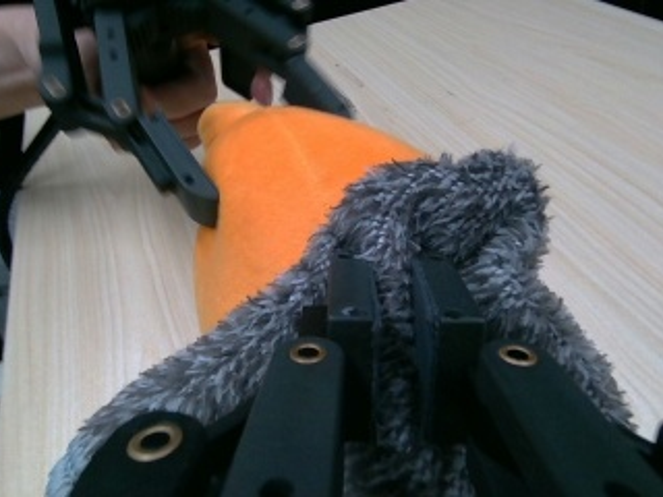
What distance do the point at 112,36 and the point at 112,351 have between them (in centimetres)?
14.7

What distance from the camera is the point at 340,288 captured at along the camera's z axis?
79 millimetres

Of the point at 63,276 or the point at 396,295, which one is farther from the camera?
the point at 63,276

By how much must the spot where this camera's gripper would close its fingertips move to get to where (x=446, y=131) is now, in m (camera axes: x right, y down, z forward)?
(0.077, -0.096, 0.230)

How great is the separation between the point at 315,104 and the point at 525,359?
0.140m

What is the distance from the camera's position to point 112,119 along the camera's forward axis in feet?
0.493

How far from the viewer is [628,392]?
187 millimetres

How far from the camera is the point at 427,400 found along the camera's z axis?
0.075 m

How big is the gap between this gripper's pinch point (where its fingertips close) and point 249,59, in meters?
0.130

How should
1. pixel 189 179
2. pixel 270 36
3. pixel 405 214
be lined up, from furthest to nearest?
1. pixel 270 36
2. pixel 189 179
3. pixel 405 214

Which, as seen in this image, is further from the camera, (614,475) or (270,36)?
(270,36)

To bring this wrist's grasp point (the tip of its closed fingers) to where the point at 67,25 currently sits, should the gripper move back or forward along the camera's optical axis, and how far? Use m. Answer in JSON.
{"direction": "forward", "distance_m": 0.059}

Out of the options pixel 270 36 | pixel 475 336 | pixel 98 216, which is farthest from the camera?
pixel 98 216

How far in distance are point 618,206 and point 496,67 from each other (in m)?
0.203

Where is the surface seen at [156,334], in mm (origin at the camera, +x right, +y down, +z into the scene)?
(-90, 44, 233)

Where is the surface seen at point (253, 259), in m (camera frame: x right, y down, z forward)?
(-0.020, 0.003, 0.114)

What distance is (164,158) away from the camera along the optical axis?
144mm

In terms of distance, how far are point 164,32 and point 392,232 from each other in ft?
0.540

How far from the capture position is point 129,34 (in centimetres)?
18.0

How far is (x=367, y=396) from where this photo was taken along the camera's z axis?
0.073 m

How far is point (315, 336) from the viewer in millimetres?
71

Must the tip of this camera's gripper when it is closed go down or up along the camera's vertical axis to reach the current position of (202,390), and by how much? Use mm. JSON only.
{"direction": "down", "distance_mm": 19}

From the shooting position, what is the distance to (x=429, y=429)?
0.075m

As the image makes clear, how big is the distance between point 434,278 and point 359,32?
481 mm

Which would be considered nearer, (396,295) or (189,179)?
(396,295)

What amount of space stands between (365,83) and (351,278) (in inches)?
14.26

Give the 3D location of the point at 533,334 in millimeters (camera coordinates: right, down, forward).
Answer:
(40, 17, 88)
